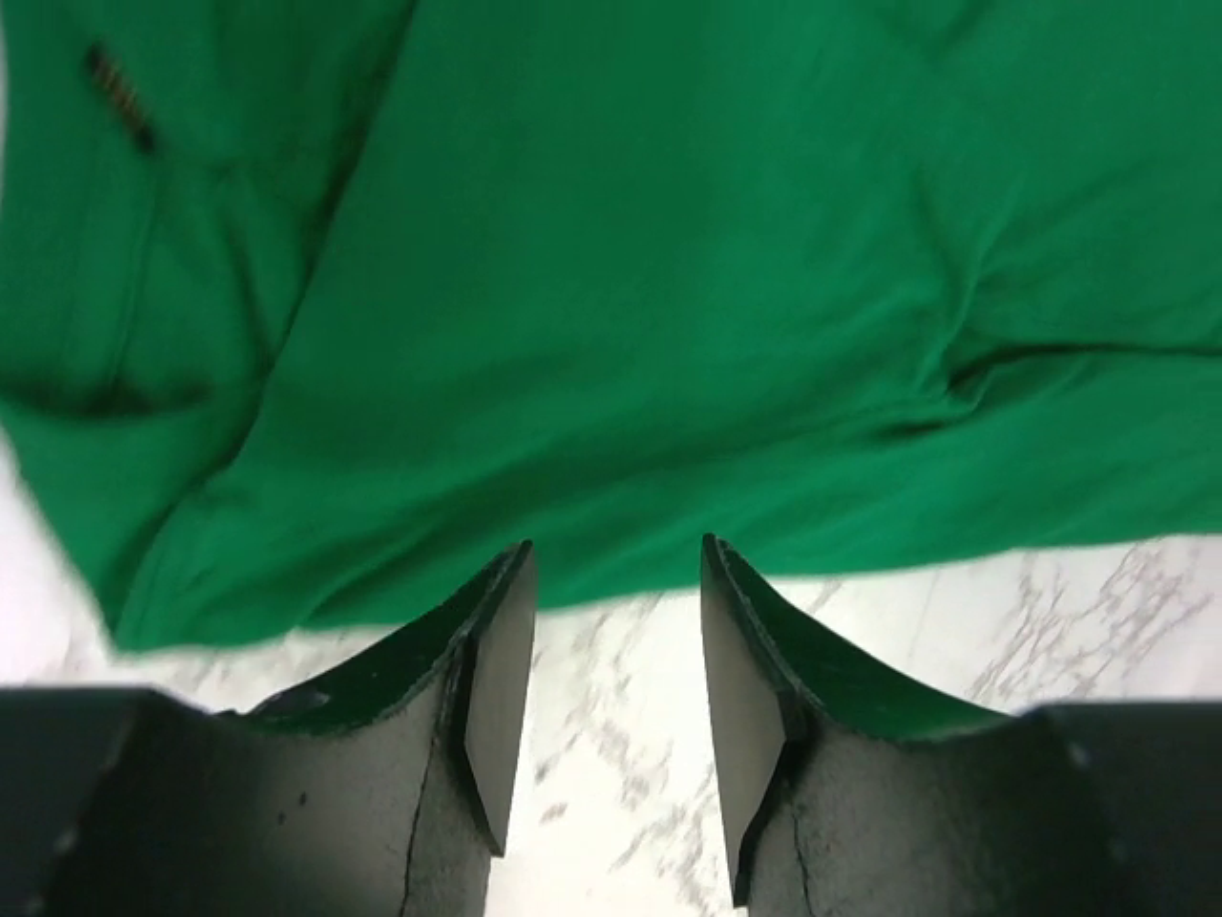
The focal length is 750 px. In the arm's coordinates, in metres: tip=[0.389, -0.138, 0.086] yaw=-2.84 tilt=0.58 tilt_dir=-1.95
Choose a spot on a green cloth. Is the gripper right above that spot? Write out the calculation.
Green cloth: pixel (833, 285)
Going straight down, the gripper lands at: (526, 438)
Error right in the image ~ 0.095 m
Error up in the image ~ 0.032 m
Image right, in the arm's axes = (cos(yaw), sin(yaw)) = (cos(-2.84), sin(-2.84)) = (-0.955, -0.297)
Image up, in the arm's axes = (-sin(yaw), cos(yaw)) = (0.297, -0.955)
Move = error right * image right + error up * image up = 0.095 * (-0.955, -0.297) + 0.032 * (0.297, -0.955) = (-0.081, -0.059) m
New position = tip + move = (0.389, -0.138) + (-0.081, -0.059) = (0.308, -0.197) m
Distance to move = sqrt((-0.081)**2 + (-0.059)**2) = 0.100 m
Lined up (within 0.02 m)? 0.100 >= 0.02, so no
